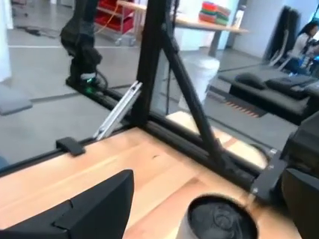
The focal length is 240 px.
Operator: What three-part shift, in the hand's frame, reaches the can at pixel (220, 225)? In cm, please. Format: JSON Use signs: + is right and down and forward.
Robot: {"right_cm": 1.2, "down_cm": 6.5, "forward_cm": 4.5}
